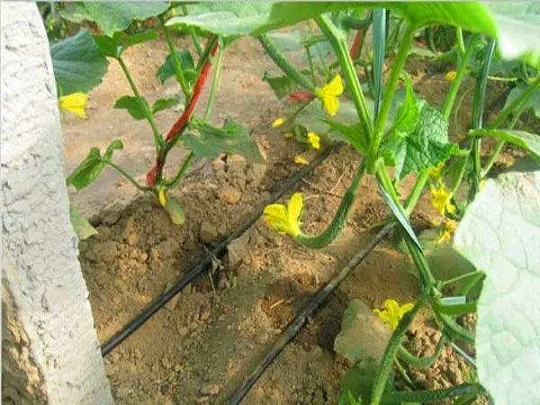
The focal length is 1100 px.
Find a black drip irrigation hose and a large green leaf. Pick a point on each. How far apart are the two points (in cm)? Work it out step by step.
Black drip irrigation hose: at (209, 257), depth: about 191.1 cm
Large green leaf: at (417, 141), depth: about 139.6 cm
Difference in the image plane: about 33.9 cm
Depth difference = 191.1 - 139.6 = 51.5 cm
Distance = sqrt(difference in the image plane^2 + depth difference^2) = sqrt(33.9^2 + 51.5^2) = 61.7 cm
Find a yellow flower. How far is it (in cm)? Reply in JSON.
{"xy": [285, 216], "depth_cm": 163.8}
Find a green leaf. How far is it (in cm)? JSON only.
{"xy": [222, 141], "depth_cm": 188.2}
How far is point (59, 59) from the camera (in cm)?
172.6
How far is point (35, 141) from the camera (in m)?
1.313
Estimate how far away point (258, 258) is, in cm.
192.0
